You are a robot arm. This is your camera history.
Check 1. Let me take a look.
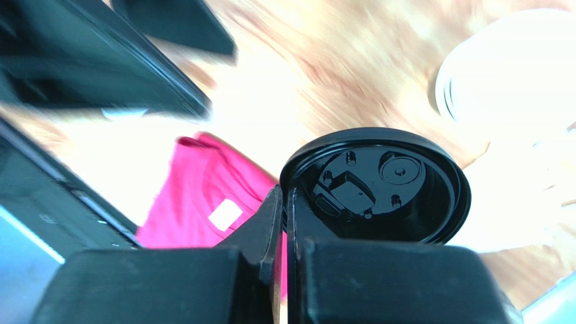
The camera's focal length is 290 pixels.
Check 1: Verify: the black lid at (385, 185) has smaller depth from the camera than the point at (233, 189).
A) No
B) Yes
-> B
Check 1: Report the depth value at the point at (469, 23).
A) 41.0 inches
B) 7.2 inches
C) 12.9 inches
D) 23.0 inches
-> C
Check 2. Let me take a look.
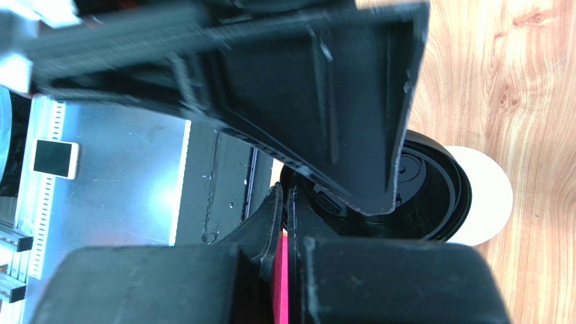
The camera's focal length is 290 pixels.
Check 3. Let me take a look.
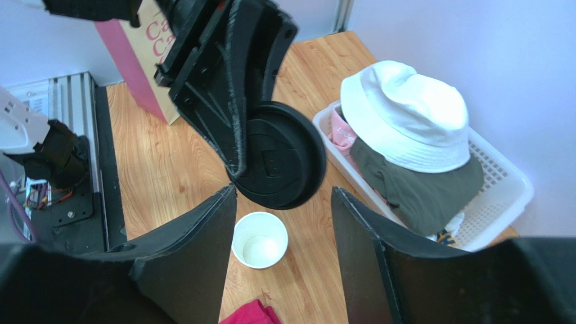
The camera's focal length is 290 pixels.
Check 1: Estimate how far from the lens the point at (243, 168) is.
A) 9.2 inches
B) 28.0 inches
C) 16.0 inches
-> C
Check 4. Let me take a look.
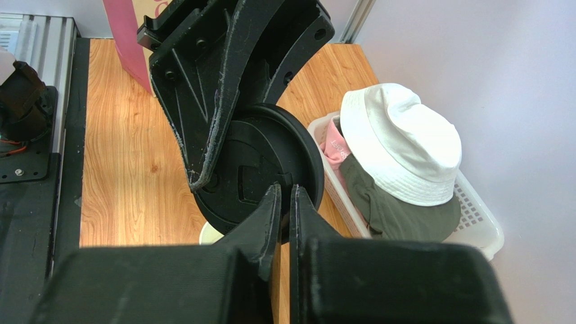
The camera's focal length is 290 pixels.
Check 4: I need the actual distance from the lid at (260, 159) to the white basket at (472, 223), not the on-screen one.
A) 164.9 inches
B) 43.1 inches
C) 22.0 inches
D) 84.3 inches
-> C
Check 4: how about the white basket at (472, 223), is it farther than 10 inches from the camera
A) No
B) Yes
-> B
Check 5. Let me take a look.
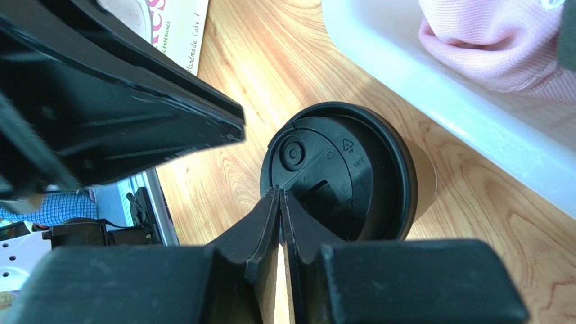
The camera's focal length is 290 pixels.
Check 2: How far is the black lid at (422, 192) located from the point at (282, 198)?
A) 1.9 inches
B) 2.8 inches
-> B
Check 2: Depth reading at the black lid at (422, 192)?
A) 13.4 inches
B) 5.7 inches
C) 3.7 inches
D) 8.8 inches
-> B
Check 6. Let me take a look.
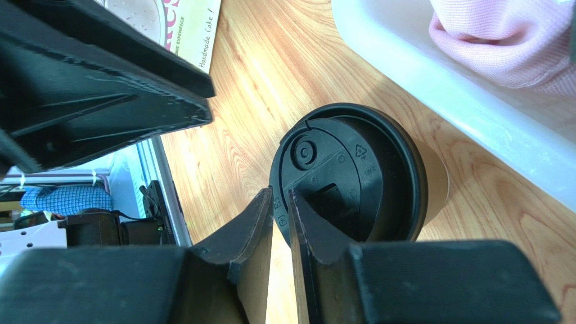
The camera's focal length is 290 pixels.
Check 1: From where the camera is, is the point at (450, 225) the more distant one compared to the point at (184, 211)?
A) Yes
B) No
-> B
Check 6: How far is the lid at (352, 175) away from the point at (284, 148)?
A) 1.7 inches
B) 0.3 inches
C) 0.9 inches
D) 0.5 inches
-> A
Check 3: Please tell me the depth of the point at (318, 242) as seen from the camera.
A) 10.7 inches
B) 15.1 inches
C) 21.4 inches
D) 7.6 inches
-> C
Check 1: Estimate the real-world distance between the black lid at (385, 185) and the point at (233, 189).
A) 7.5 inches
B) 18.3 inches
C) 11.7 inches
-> C
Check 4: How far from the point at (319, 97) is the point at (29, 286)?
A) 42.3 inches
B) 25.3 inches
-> B
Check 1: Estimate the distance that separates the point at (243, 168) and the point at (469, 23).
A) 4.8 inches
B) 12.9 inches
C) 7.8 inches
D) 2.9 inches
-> B
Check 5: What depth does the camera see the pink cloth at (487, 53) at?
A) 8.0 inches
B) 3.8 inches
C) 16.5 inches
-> B
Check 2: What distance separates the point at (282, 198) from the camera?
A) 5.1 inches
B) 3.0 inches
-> A
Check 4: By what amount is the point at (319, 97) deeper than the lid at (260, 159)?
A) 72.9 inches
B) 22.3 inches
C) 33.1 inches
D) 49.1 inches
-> B
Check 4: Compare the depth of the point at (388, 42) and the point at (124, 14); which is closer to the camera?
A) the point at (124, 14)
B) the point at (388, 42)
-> A
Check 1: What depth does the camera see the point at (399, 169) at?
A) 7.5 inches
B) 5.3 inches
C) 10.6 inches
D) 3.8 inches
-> B
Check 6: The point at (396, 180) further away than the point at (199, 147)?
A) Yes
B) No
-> B
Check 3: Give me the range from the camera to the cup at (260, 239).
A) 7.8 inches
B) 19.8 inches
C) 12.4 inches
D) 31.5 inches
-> B
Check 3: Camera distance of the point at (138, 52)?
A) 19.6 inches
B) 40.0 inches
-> A
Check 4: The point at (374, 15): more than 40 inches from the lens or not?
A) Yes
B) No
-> B
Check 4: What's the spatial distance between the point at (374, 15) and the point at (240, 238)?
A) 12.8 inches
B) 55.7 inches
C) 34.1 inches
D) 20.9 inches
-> C
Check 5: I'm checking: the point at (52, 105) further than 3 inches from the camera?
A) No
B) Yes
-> B
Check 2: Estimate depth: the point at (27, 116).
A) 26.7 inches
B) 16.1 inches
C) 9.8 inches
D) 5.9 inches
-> A
